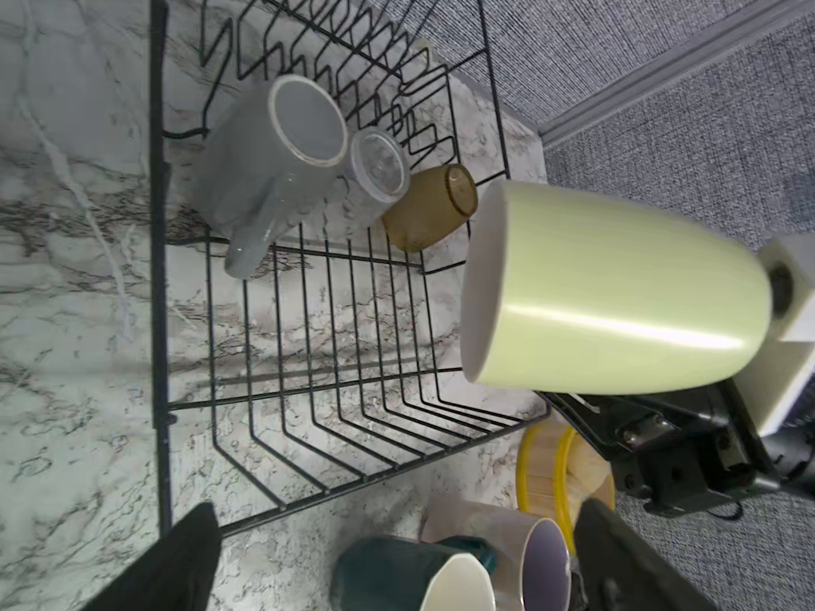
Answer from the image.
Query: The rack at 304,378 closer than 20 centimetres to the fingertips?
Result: No.
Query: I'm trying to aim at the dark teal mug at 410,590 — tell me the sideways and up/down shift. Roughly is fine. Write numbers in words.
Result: One centimetre right; eighteen centimetres down.
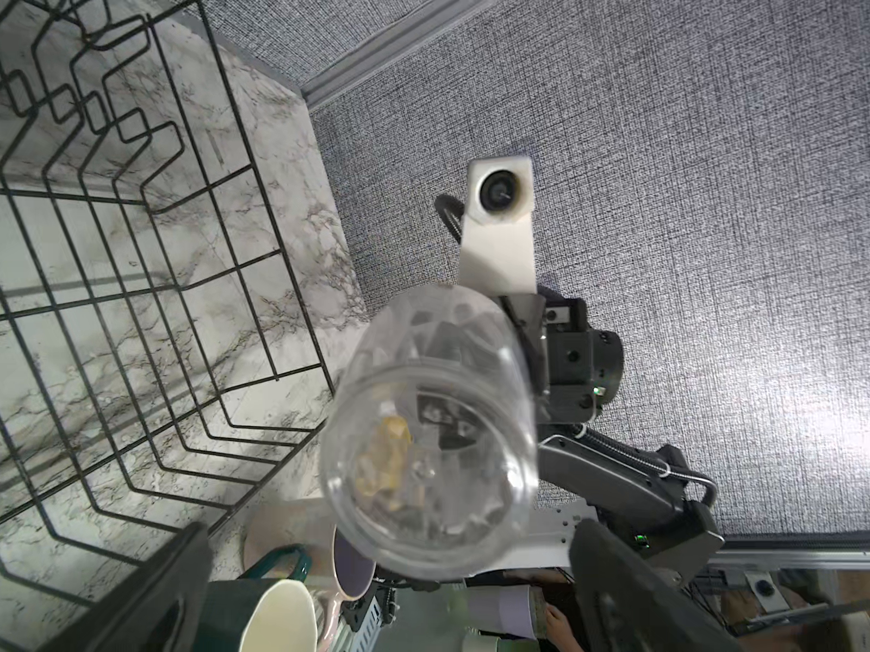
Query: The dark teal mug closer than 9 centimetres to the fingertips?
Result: No.
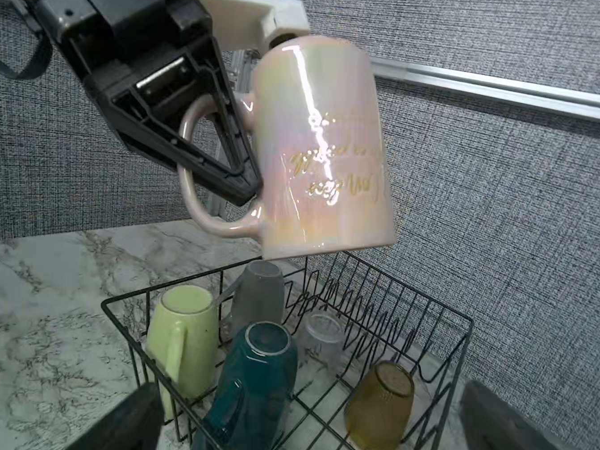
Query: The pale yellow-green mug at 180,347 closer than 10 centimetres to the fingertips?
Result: No.
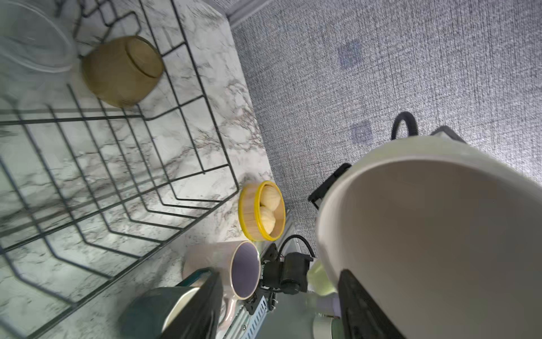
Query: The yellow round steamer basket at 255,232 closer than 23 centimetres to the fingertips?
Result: No.
